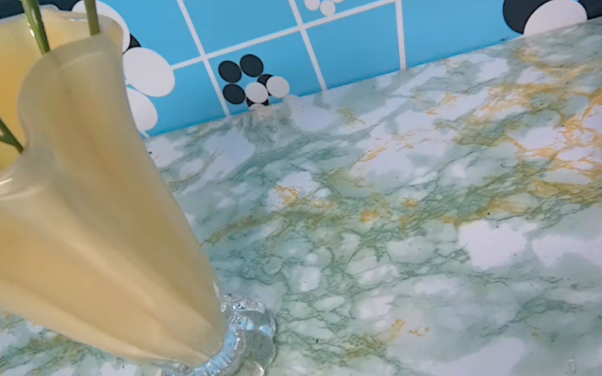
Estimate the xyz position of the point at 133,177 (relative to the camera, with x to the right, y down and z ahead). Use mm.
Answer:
(-74, -3, 228)

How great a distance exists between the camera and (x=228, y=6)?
0.501 metres

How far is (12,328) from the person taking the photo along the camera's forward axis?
0.465 meters

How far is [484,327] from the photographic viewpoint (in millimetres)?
304

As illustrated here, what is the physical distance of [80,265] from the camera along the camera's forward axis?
22.1cm

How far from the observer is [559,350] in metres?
0.278

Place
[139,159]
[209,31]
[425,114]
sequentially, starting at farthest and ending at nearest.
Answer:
[209,31] → [425,114] → [139,159]

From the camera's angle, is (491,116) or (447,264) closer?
(447,264)

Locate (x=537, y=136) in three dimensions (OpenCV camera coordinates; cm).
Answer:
(19.4, -3.8, 39.6)

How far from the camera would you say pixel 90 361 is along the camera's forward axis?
1.326ft

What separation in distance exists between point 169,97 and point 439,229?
0.350 m

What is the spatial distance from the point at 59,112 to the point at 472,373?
255 mm

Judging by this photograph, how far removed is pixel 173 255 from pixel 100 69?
0.094 metres

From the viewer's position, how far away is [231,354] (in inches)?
13.07

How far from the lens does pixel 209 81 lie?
0.559 meters

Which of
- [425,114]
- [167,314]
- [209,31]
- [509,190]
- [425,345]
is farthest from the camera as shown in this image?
[209,31]

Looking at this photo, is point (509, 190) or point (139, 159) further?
point (509, 190)

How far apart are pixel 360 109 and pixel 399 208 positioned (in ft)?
0.452

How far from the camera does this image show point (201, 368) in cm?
32.4

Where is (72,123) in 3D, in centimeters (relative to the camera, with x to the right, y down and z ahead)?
(-8.5, -2.2, 19.5)

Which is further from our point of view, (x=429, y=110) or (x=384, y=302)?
(x=429, y=110)

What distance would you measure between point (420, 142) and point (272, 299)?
0.607 feet

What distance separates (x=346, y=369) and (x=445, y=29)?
329 millimetres
